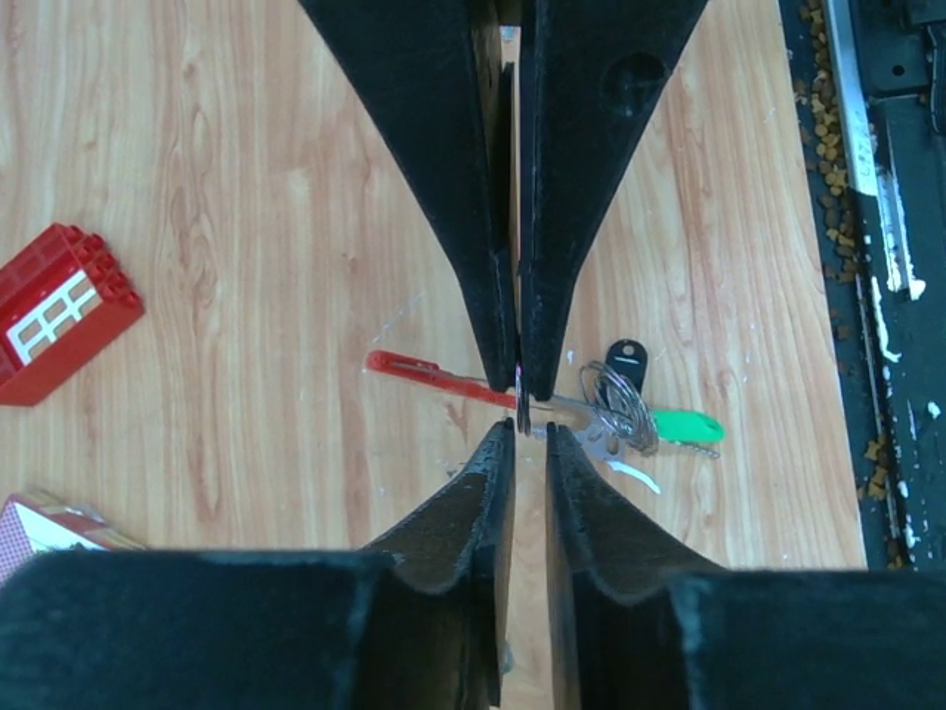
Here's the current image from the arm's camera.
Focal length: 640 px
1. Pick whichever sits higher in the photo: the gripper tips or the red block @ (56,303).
The red block @ (56,303)
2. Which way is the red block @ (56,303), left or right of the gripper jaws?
Left
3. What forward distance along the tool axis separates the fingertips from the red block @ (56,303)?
204 millimeters
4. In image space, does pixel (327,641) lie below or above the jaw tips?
Below
